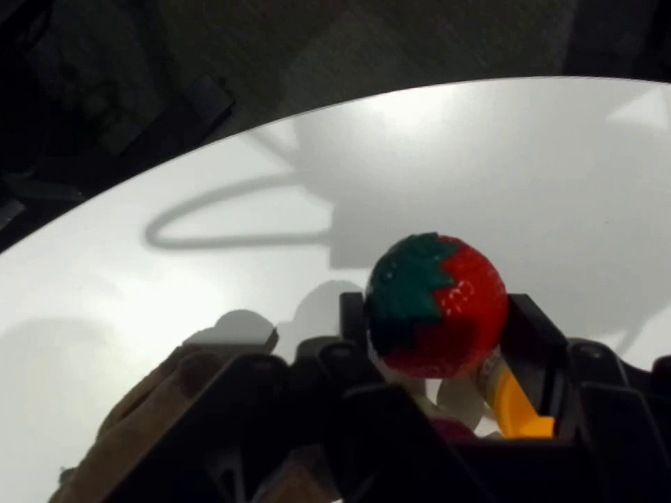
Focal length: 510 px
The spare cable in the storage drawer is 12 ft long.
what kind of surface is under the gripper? white tabletop with a curved edge
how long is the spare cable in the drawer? 12 ft
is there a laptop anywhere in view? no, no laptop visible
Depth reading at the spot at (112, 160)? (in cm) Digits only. 97.3
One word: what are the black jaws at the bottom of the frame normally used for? gripping
